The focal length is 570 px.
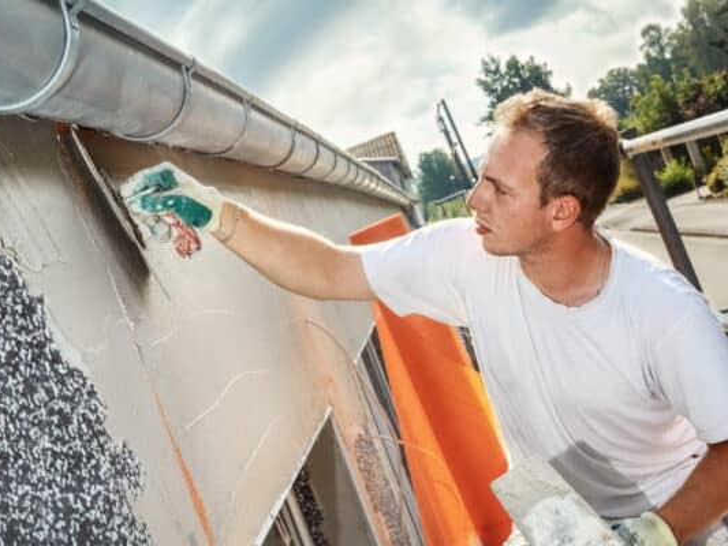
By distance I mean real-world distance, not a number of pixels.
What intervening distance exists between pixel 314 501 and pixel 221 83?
5.54 ft

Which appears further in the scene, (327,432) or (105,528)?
(327,432)

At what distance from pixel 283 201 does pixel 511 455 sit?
5.61 ft

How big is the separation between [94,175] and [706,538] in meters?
2.22

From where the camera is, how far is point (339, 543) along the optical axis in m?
2.43

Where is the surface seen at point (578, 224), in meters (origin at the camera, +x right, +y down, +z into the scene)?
(0.82, -0.18, 2.16)

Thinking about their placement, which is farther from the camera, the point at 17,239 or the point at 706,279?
the point at 706,279

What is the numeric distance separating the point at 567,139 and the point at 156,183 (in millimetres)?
1415

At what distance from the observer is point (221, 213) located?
180 cm

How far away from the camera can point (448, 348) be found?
3.42 meters

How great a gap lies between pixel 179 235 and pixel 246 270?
0.56m

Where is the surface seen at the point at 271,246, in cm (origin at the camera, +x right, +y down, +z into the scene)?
(-32, -9, 200)

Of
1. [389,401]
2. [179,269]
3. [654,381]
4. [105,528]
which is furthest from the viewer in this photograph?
[389,401]

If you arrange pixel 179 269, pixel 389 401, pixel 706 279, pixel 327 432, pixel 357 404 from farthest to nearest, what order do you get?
pixel 706 279, pixel 389 401, pixel 357 404, pixel 327 432, pixel 179 269

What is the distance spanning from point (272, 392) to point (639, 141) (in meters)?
1.91

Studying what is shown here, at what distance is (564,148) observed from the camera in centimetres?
205

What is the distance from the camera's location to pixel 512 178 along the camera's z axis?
2084mm

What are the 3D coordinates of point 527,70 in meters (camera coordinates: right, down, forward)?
(21.04, -26.03, 72.93)

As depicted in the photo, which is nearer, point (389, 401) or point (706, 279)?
point (389, 401)

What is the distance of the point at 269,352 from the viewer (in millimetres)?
2056

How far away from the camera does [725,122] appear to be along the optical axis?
180 centimetres

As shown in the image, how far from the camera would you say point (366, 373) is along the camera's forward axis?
153 inches

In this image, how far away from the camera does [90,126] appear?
1.25 m
